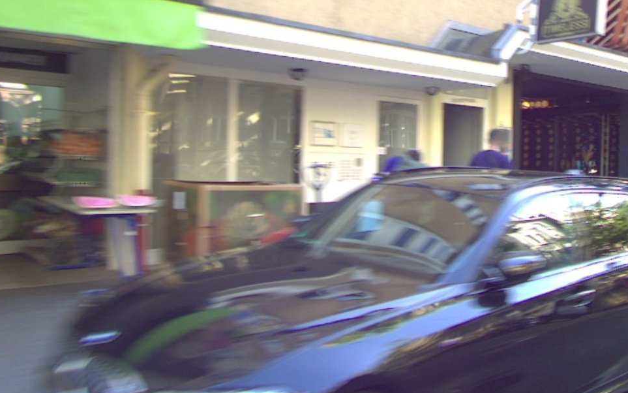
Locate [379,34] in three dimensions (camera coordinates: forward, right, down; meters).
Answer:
(7.29, 0.76, -1.78)

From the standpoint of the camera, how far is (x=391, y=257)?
4817mm

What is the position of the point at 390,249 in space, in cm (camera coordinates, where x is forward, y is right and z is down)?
(470, 57, 37)

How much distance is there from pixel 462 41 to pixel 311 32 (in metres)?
3.45

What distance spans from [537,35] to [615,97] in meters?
6.35

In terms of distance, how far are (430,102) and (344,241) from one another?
5.84m

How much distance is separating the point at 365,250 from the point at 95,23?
2.33 m

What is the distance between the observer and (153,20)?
4617 millimetres

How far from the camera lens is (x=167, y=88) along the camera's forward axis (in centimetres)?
888

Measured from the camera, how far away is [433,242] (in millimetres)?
4630

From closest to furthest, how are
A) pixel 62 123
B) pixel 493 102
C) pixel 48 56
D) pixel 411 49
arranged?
1. pixel 62 123
2. pixel 411 49
3. pixel 48 56
4. pixel 493 102

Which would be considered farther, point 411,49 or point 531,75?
point 531,75

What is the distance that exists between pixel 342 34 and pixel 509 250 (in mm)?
3666

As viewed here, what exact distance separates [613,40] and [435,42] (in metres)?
3.26

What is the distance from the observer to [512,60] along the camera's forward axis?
10544mm

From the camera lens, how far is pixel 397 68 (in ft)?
25.2

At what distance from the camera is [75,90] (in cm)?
847

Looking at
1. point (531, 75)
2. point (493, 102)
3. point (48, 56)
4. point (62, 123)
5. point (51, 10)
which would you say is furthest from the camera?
point (531, 75)

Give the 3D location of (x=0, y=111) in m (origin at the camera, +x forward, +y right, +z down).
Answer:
(12.04, -5.59, -1.48)

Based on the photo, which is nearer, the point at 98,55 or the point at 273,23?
the point at 273,23

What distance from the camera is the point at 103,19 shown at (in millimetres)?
4438

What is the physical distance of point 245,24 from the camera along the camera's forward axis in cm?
636

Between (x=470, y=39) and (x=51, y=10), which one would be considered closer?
(x=51, y=10)
